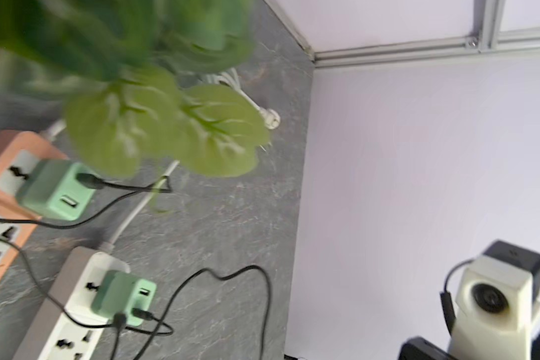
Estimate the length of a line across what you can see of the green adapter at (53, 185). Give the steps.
Real size ≈ 5.0 cm
Endpoints: (29, 174), (88, 202)
Size in pixels = √((88 - 29)² + (202 - 174)²) = 65 px
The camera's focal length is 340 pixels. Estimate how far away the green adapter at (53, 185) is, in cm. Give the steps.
Depth = focal length × real size / size in pixels = 340 × 5.0 / 65 = 26.2 cm
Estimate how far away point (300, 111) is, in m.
0.772
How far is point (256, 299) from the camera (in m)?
0.656
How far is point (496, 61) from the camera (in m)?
0.728
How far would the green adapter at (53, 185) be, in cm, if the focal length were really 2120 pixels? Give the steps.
Depth = focal length × real size / size in pixels = 2120 × 5.0 / 65 = 163.1 cm
